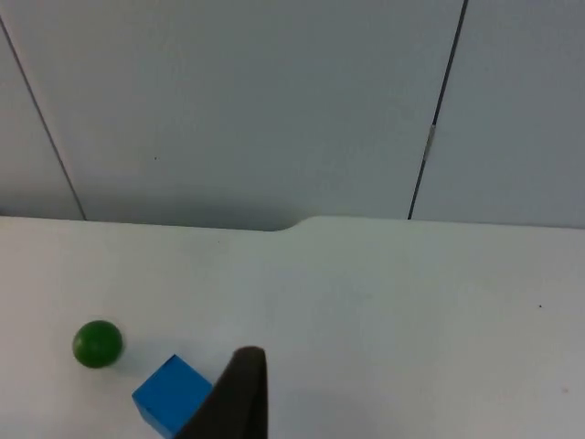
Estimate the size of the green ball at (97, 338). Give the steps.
Real span ≈ 4.4 cm
Edge pixels: (97, 320), (97, 368)
Apparent span = 368 - 320 = 48 px
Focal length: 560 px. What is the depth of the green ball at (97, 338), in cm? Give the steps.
Depth = focal length × real span / apparent span = 560 × 4.4 / 48 = 51.3 cm
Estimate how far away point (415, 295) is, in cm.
60.3
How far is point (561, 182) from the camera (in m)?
0.605
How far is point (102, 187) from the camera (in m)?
0.671
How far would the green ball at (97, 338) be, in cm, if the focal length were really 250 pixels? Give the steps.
Depth = focal length × real span / apparent span = 250 × 4.4 / 48 = 22.9 cm
